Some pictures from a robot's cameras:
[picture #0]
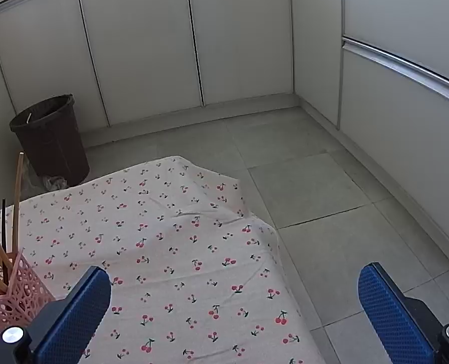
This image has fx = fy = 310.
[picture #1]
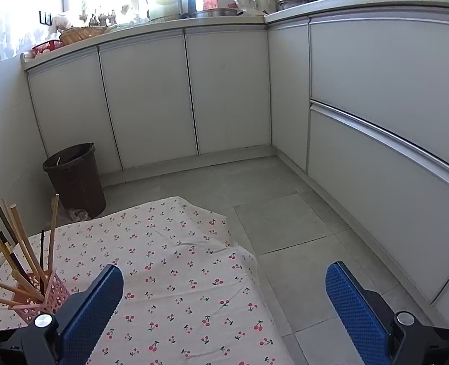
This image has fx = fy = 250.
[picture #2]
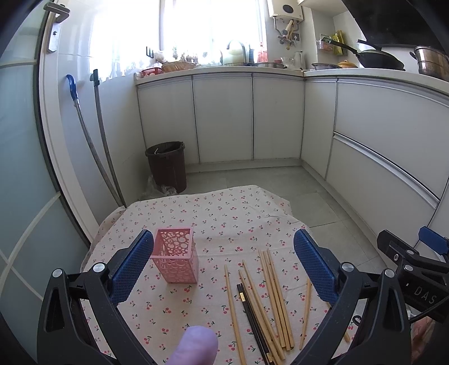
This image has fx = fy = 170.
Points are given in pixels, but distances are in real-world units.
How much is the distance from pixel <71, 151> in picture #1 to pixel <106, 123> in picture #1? Somewhere around 0.224 m.
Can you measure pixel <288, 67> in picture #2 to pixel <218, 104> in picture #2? approx 0.784 m
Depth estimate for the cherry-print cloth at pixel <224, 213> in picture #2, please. 0.503 m or so.
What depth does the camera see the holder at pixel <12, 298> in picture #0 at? I'd estimate 0.256 m.
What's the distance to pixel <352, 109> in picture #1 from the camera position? It's 0.674 m away.
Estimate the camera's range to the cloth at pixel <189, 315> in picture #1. Its depth is about 0.339 m.
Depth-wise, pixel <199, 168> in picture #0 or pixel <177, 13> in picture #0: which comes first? It's pixel <199, 168> in picture #0.
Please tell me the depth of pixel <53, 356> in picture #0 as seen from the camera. Estimated at 0.063 m.
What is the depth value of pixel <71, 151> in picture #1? About 1.071 m.
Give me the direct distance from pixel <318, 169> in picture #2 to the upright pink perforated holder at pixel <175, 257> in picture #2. About 1.104 m, straight-line.
